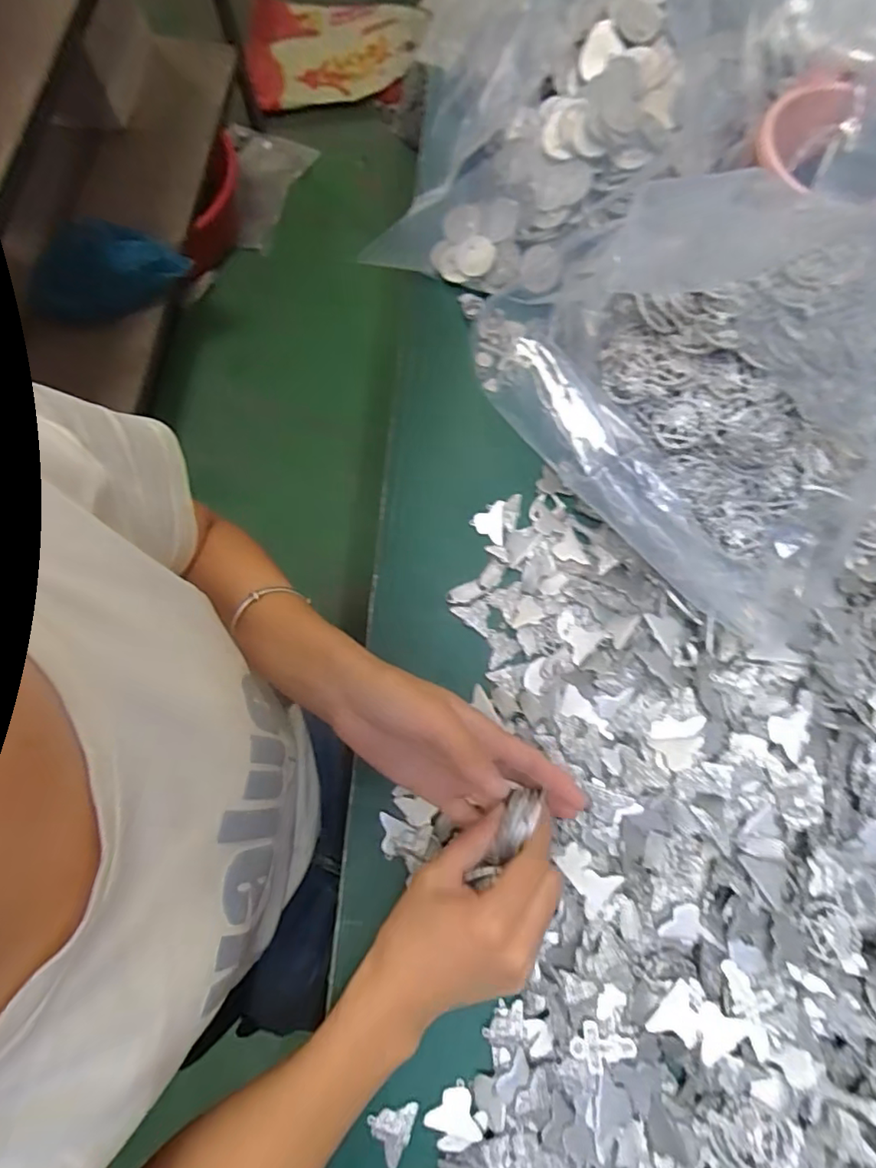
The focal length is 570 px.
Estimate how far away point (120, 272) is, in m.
1.042
